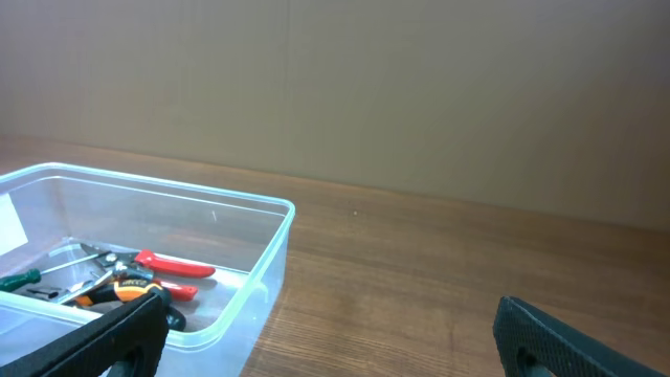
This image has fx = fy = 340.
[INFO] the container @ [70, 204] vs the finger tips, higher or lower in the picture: higher
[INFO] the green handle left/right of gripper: left
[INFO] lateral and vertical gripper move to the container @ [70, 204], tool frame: 0.31m to the left / 0.11m down
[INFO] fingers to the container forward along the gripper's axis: 0.28m
